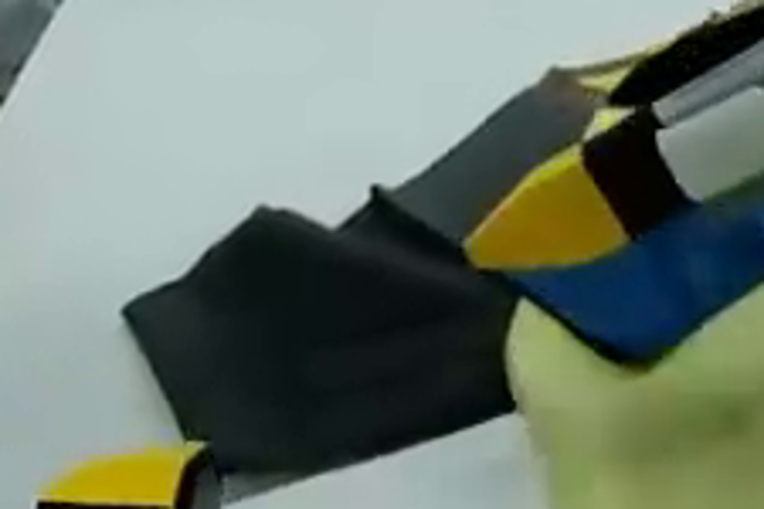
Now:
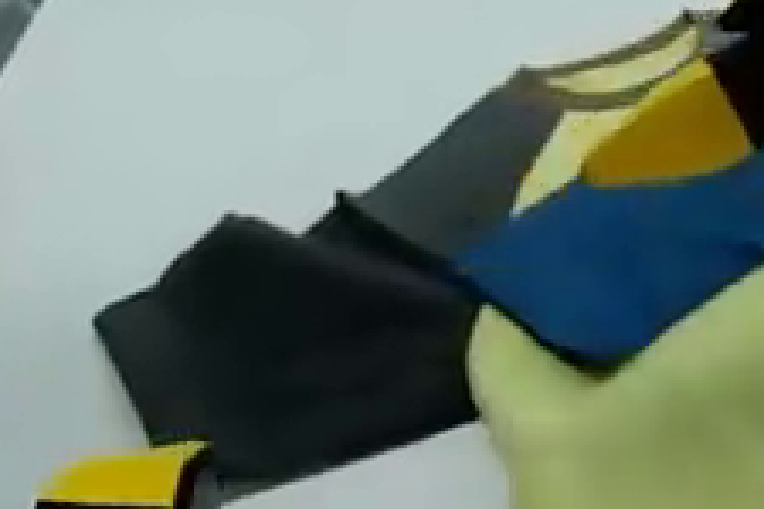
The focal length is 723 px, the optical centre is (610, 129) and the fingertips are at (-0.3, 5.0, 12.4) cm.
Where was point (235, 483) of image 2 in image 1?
[268, 475]
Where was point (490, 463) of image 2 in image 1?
[526, 455]
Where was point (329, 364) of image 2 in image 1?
[364, 357]
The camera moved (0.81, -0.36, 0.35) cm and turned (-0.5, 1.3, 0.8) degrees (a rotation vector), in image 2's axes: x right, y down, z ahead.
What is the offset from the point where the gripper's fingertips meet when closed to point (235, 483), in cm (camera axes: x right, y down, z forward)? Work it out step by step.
Match in image 1: (268, 475)
Lens distortion: too large to triangulate
Depth: about 21.3 cm
Right of the camera: about -13.6 cm
Down from the camera: about 12.8 cm
Offset = (right, down, depth) - fingertips = (-13.6, 12.8, 21.3) - (-0.3, 5.0, 12.4) = (-13.3, 7.8, 8.9) cm
If I closed now, would that point be between the fingertips? no
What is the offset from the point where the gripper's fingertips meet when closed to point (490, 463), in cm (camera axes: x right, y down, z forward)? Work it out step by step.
Match in image 1: (526, 455)
Lens distortion: too large to triangulate
Depth: about 22.5 cm
Right of the camera: about -4.1 cm
Down from the camera: about 11.4 cm
Offset = (right, down, depth) - fingertips = (-4.1, 11.4, 22.5) - (-0.3, 5.0, 12.4) = (-3.8, 6.4, 10.1) cm
If I closed now, would that point be between the fingertips? no
